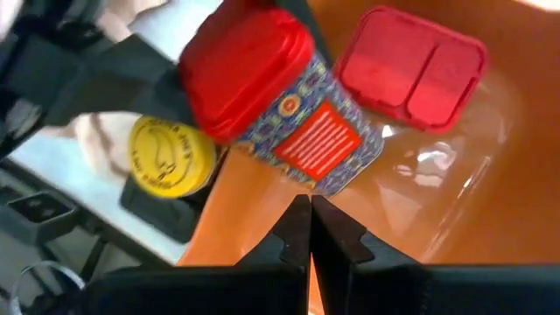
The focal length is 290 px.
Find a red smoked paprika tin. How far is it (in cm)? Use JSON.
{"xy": [273, 106], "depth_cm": 9.7}
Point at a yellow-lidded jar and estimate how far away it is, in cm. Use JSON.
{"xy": [176, 182], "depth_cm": 17.4}
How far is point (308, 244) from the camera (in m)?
0.068
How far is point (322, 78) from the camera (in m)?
0.100
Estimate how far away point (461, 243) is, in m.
0.220
